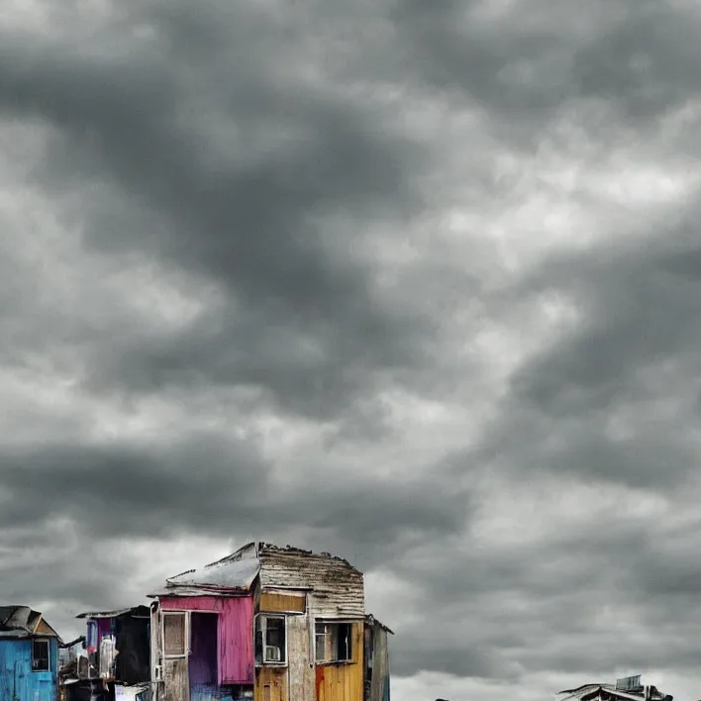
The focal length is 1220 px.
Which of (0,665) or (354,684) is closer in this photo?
(354,684)

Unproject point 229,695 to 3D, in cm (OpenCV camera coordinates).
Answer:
(-488, 1391, 4888)

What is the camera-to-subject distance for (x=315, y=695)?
4968cm

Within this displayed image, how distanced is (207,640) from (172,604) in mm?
2000

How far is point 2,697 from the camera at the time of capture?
73959 millimetres

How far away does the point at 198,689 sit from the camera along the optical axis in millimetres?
48571

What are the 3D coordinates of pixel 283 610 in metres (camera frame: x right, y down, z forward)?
(-2.74, 10.69, 49.89)

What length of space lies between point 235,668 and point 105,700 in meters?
27.2

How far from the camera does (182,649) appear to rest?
48.7 metres

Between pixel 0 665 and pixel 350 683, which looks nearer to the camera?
pixel 350 683

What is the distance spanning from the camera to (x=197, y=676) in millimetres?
48605

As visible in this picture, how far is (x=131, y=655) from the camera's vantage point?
71.4 metres

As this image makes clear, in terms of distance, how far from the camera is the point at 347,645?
5191cm

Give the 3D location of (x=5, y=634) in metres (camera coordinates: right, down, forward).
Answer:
(-21.45, 17.68, 75.23)

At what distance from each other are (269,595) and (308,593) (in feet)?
6.64

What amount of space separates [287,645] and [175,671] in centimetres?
465

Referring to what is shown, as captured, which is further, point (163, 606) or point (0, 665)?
point (0, 665)

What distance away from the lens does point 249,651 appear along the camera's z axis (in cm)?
4823

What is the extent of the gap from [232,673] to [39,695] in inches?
1246

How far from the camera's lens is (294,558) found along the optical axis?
51232mm

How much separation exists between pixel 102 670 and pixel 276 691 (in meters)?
26.5
